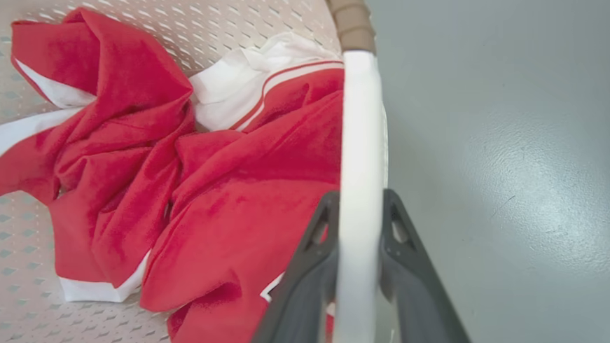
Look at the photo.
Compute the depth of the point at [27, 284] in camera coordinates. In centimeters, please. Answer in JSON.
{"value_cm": 24.1}
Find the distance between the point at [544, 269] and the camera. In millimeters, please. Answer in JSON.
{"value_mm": 288}
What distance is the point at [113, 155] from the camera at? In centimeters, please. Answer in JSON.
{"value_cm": 21.6}
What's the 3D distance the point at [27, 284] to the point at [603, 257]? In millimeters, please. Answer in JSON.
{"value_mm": 444}
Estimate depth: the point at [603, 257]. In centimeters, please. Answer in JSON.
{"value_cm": 26.9}
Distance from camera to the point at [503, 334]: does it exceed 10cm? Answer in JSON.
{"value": true}
